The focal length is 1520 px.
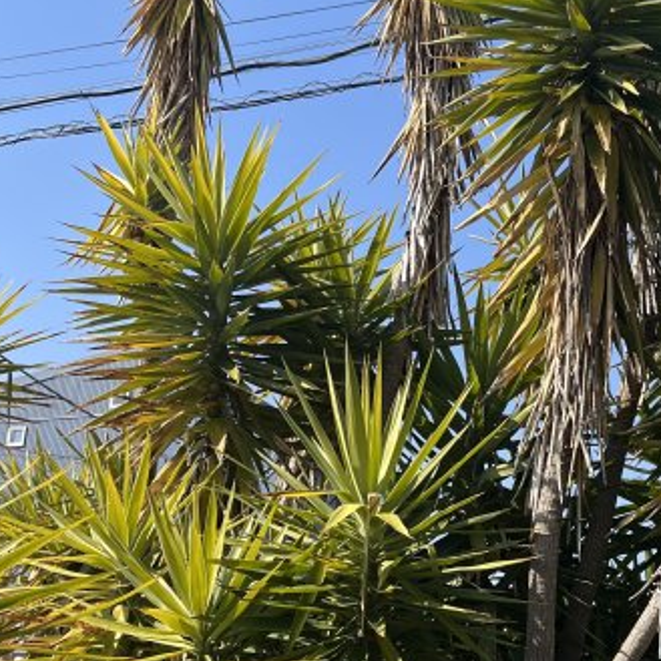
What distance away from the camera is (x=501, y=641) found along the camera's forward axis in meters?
6.11

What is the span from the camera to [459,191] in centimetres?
745

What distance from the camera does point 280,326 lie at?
23.5 feet

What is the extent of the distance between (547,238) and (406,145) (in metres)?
1.17

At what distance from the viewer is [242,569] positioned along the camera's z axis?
5.79m

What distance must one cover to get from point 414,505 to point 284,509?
63cm

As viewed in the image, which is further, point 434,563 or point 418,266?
point 418,266

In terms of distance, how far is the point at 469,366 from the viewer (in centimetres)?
743

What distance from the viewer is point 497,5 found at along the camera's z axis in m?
6.60

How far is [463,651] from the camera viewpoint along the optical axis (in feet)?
22.1

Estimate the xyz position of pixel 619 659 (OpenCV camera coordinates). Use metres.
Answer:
(1.22, 1.38, 6.29)

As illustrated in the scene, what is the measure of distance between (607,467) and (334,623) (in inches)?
68.9

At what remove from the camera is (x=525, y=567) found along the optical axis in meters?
7.10

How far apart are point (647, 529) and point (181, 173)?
9.32ft

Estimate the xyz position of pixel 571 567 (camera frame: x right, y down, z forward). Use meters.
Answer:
(1.15, 1.13, 7.19)

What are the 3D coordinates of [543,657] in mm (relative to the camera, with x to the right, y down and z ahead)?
(906, 1395, 6390)

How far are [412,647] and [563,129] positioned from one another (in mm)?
2236

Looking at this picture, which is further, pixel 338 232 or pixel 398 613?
pixel 338 232

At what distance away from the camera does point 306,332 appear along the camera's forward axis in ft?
23.9

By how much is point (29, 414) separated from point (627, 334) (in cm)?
1996

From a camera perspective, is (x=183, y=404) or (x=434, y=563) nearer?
(x=434, y=563)
